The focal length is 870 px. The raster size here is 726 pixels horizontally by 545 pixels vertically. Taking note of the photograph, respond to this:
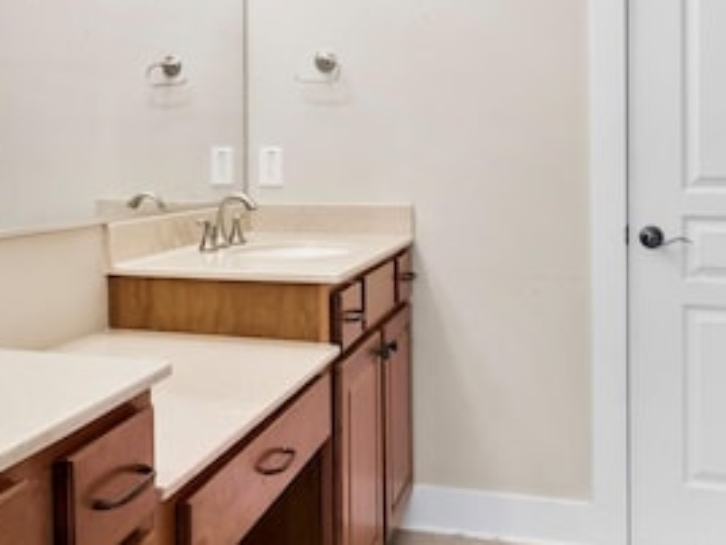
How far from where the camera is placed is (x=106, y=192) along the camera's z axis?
2040mm

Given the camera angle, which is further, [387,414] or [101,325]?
[387,414]

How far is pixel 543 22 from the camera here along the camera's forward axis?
2.56 m

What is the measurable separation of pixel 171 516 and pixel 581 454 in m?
1.81

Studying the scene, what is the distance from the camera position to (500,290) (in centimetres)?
270

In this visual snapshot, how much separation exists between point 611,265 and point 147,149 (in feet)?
4.47

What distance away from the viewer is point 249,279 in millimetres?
1942

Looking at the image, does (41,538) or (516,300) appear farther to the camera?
(516,300)

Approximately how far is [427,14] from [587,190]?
0.71m

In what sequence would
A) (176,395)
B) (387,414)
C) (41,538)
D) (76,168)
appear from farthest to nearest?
(387,414), (76,168), (176,395), (41,538)

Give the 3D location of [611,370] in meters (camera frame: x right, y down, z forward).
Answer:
(0.71, 0.27, 2.65)

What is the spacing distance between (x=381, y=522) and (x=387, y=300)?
565 millimetres

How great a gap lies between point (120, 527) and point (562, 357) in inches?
75.9

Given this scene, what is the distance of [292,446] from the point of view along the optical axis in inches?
63.1

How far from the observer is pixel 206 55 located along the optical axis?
251cm

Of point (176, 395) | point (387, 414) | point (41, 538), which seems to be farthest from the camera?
point (387, 414)

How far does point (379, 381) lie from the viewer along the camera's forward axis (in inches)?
90.6

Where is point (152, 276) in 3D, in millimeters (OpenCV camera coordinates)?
(-490, 6, 1993)

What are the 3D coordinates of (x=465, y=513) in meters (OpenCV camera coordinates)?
(0.30, 0.72, 2.80)

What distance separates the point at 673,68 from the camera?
251 cm

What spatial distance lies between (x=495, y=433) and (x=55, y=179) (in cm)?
157

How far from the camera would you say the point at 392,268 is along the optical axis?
2498 millimetres

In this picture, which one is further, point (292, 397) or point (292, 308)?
point (292, 308)
